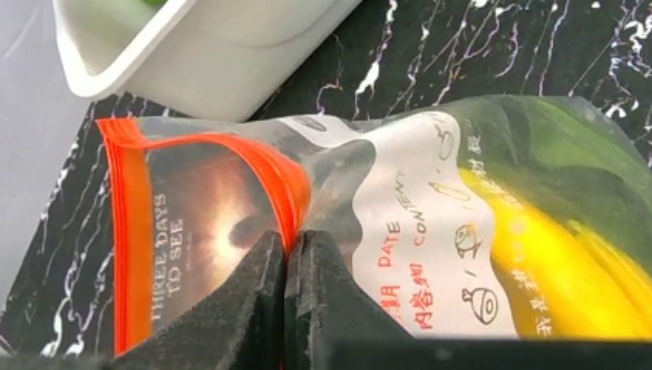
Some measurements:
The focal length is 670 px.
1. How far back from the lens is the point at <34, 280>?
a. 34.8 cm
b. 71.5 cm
b
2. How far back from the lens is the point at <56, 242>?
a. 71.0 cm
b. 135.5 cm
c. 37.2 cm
a
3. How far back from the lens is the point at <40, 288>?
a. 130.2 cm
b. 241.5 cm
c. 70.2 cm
c
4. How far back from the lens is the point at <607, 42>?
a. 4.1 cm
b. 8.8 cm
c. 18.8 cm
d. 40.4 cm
d
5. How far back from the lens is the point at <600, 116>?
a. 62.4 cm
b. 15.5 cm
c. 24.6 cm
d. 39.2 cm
d
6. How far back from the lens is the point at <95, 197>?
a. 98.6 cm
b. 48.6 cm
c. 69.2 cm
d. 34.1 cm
c
